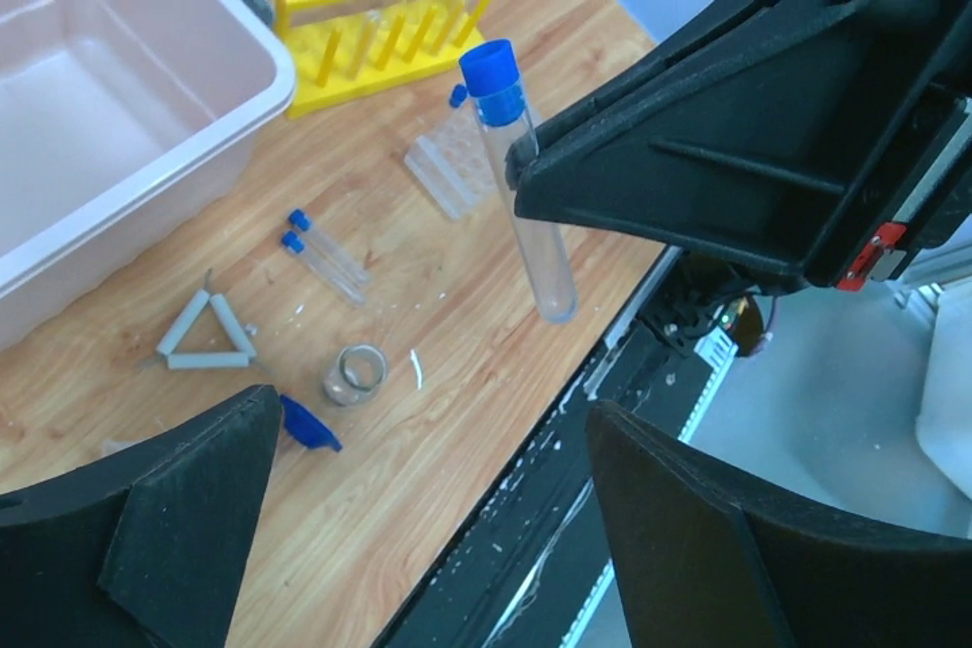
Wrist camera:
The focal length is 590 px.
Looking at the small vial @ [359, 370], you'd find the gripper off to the right in this shot.
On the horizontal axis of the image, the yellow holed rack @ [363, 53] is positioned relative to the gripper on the left.
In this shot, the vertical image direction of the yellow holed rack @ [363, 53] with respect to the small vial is up.
